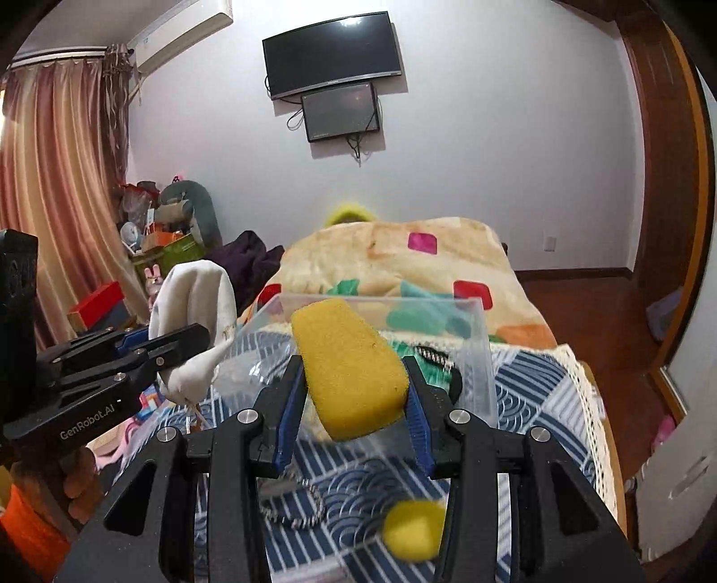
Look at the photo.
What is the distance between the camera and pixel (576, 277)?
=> That's 147 centimeters.
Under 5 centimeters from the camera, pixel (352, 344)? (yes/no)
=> No.
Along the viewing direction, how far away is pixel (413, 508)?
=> Close to 14 centimeters.
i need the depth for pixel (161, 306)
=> Its depth is about 14 centimeters.
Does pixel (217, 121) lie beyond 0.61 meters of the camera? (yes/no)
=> Yes.
